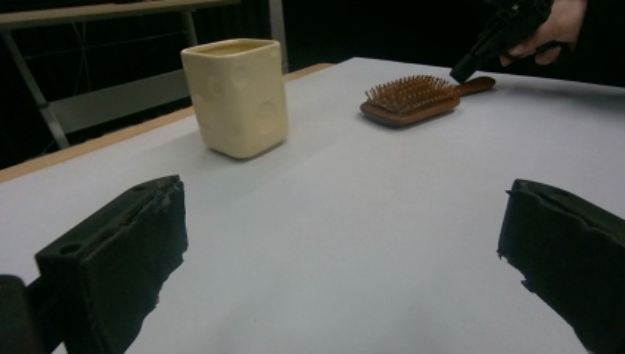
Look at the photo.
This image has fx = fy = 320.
### If the box drawn around the cup at pixel column 233, row 67 is expanded until it covers the hairbrush at pixel column 414, row 98 too, which vertical edge of the box stays where it was, the left or right one?
left

### When the cup at pixel column 233, row 67 is spotted after the hairbrush at pixel column 414, row 98 during a straight side-to-side glance across the photo, toward which side, right or left, is the glance moving?
left

